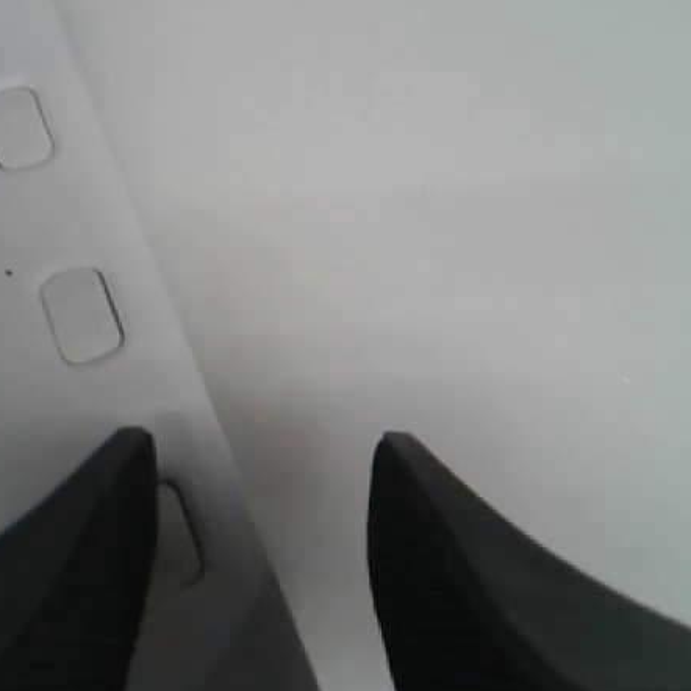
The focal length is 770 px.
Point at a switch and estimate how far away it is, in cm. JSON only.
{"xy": [83, 316], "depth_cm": 13.4}
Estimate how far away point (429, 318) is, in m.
0.158
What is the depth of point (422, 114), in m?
0.172
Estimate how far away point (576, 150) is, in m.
0.171
